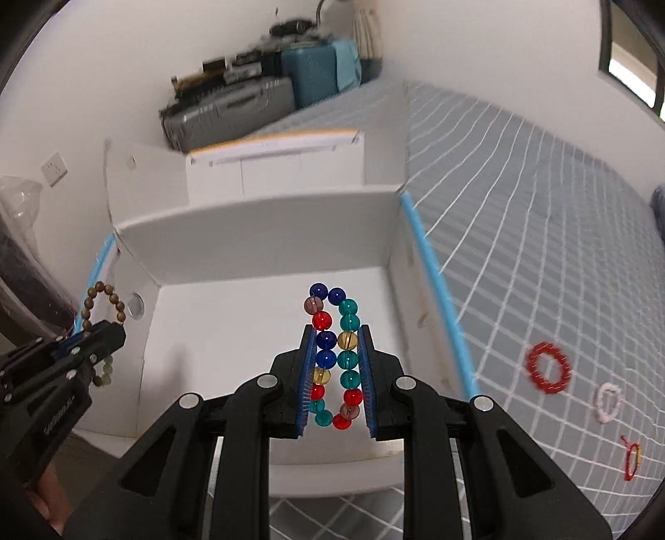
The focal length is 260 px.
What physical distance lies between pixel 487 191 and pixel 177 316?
613mm

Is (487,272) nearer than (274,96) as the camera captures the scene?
Yes

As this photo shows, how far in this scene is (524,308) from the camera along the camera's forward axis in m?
0.287

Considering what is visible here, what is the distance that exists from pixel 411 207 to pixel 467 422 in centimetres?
19.1

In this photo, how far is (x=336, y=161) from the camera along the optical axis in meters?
0.434

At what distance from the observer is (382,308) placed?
0.955 ft

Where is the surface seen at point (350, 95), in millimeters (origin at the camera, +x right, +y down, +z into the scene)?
(46, -678, 823)

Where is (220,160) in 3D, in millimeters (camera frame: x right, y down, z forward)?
(-223, -206, 412)

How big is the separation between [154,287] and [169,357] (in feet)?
0.358

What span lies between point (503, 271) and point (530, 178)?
0.427 meters

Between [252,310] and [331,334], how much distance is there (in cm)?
20.1

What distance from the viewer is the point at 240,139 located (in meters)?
0.712

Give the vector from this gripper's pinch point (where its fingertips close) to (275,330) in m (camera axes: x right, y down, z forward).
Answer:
(-0.072, 0.030, 0.147)

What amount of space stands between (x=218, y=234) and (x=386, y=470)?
297mm

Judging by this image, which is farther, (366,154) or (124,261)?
(366,154)

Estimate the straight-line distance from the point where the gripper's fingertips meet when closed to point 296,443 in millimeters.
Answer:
155

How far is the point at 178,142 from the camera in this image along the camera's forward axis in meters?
0.600

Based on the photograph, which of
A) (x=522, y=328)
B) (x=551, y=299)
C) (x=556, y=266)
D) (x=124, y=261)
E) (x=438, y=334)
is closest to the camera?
(x=438, y=334)

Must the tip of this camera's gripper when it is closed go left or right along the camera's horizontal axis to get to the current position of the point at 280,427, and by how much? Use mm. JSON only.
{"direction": "left", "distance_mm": 18}

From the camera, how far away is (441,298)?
0.547ft

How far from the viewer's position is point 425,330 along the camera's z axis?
196mm

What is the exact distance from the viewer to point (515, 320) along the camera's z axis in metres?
0.275

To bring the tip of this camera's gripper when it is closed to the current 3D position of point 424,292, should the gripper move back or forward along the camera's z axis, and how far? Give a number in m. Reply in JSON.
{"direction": "forward", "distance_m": 0.062}

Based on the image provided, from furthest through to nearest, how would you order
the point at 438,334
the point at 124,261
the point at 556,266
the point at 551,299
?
the point at 556,266 → the point at 551,299 → the point at 124,261 → the point at 438,334

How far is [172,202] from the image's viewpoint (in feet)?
1.190

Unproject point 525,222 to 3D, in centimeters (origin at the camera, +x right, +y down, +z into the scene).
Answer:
(37.3, -9.7, 40.9)

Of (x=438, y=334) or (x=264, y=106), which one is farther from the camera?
(x=264, y=106)
